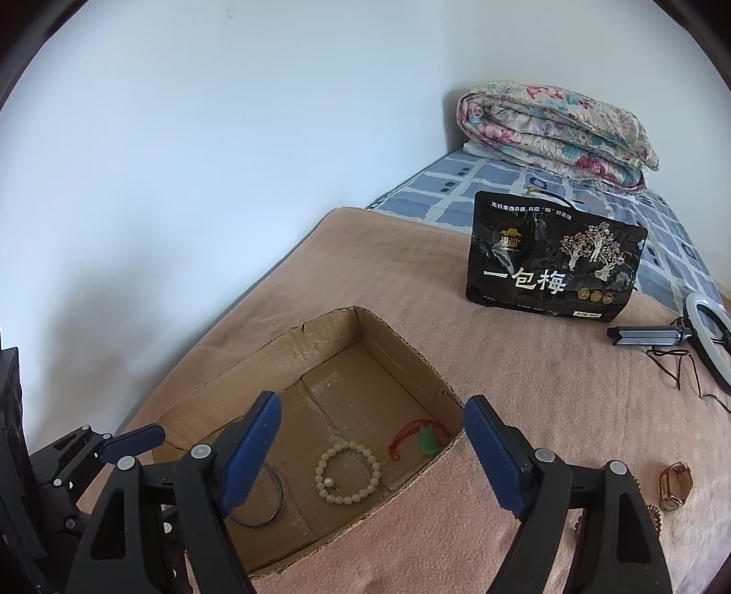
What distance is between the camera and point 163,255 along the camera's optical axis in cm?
30.2

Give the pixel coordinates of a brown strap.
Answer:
[676,485]

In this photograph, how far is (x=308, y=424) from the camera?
0.26 metres

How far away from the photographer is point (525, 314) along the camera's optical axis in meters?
0.33

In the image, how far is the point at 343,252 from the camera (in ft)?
1.55

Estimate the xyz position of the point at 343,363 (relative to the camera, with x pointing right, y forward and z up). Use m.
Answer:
(-0.024, 0.302, -0.072)

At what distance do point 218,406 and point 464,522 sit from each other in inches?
10.19

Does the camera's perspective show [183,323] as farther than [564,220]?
Yes

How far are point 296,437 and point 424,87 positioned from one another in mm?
908

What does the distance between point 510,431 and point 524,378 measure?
232mm

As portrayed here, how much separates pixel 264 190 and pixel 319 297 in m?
0.20

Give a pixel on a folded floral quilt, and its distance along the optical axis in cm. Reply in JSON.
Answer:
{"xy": [553, 135], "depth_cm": 67.6}

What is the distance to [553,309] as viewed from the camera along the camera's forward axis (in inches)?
12.25

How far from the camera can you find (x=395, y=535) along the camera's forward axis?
17.5cm

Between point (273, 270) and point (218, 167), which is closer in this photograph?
point (218, 167)

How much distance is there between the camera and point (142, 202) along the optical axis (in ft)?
0.83

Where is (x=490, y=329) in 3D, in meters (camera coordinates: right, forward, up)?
(0.152, 0.322, -0.038)

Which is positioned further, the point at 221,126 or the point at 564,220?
the point at 221,126

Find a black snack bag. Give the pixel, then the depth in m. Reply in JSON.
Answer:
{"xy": [555, 258], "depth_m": 0.284}

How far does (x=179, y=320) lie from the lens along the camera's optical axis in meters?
0.35
